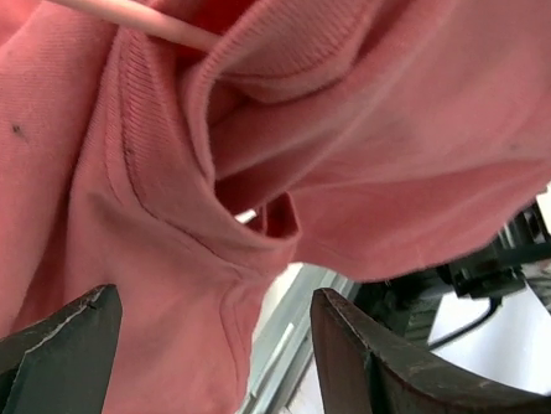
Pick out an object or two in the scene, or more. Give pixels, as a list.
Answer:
- t-shirt (401, 125)

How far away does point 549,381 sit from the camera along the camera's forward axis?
66.2cm

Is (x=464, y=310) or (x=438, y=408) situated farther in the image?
(x=464, y=310)

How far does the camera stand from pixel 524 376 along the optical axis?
621 mm

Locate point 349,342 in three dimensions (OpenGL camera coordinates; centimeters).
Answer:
(1.5, -2.8, -10.1)

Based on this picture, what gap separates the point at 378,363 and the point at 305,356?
1.009 ft

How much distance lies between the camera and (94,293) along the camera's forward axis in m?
0.13

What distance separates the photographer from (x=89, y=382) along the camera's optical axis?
0.381ft

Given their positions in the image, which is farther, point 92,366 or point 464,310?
point 464,310

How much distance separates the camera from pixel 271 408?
342 millimetres

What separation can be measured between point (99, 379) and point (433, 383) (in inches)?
3.52

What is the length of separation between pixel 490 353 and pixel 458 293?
0.719 ft

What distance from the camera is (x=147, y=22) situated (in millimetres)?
97

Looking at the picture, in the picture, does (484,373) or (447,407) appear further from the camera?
(484,373)

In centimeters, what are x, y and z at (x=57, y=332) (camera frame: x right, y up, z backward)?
(-4.7, -2.7, -9.8)

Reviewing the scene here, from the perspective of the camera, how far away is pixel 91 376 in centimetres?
11.8

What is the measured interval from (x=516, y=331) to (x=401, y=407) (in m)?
0.67

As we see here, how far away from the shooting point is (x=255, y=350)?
35.2 cm
